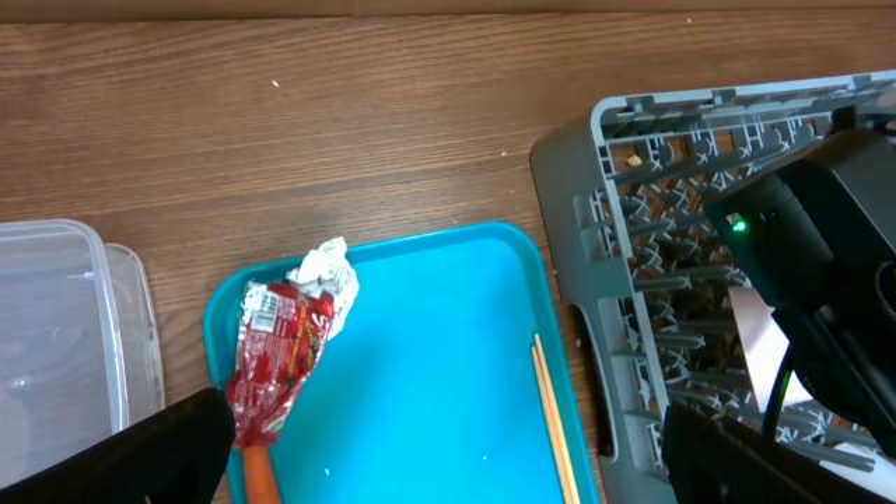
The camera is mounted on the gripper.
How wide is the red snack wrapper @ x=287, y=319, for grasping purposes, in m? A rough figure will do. The red snack wrapper @ x=287, y=319 is roughly 0.06 m across.
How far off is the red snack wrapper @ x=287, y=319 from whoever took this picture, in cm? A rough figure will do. From the viewpoint of this photo, the red snack wrapper @ x=287, y=319 is 36 cm away.
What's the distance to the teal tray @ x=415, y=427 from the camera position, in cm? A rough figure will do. The distance from the camera to the teal tray @ x=415, y=427 is 41 cm.
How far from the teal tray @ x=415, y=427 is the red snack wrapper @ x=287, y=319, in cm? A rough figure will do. From the red snack wrapper @ x=287, y=319 to the teal tray @ x=415, y=427 it is 15 cm.
